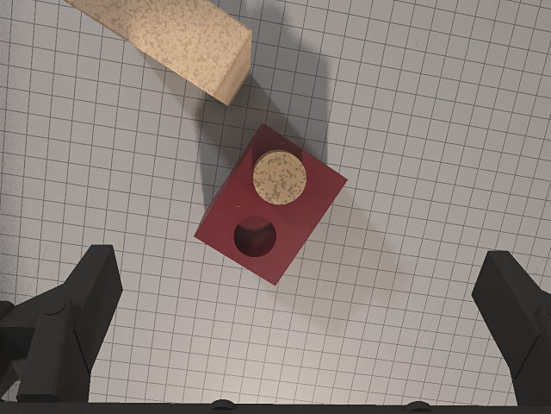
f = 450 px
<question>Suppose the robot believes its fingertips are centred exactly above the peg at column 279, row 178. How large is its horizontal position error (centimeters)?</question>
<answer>1</answer>
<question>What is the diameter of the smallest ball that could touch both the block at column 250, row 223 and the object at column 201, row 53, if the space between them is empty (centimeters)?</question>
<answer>3</answer>
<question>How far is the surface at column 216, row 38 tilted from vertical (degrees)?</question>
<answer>90</answer>
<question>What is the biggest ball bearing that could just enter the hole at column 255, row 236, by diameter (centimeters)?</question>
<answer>3</answer>
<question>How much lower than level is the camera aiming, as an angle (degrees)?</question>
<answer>78</answer>
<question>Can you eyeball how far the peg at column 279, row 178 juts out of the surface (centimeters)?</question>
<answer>2</answer>
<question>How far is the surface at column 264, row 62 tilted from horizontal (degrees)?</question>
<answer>0</answer>
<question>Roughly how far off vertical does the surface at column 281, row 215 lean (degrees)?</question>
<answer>90</answer>
